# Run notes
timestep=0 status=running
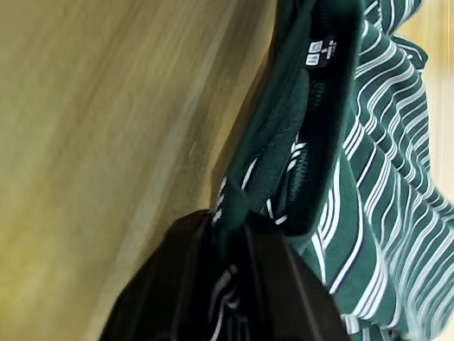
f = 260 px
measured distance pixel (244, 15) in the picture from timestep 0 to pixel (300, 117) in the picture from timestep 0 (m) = 0.060
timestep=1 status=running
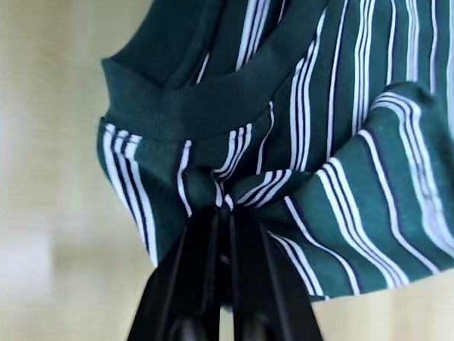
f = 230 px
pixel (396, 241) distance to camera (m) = 0.123
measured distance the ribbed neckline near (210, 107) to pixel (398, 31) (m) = 0.140
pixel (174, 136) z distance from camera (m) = 0.095
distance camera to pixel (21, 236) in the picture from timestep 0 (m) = 0.071
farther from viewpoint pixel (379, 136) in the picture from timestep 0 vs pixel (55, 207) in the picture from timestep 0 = pixel (379, 136) in the picture from timestep 0
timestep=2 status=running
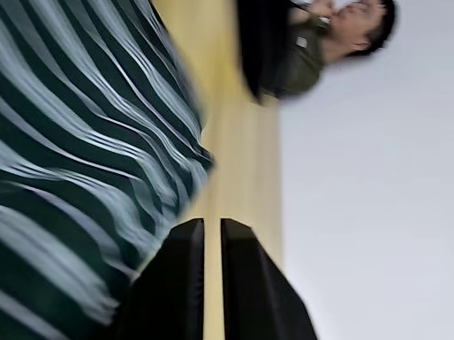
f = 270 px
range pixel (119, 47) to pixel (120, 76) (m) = 0.023
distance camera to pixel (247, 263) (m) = 0.066
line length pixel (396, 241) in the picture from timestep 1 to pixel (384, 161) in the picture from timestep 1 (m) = 0.045
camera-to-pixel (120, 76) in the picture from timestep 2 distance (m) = 0.217
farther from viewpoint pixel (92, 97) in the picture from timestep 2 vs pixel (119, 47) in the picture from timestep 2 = pixel (119, 47) in the picture from timestep 2
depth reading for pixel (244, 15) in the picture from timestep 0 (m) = 0.136
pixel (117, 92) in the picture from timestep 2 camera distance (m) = 0.213
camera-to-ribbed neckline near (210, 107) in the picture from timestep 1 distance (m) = 0.102
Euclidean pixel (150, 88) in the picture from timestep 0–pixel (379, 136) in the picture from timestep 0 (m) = 0.170
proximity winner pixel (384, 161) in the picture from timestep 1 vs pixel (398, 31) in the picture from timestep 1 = pixel (384, 161) in the picture from timestep 1
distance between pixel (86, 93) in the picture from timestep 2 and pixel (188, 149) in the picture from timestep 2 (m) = 0.122
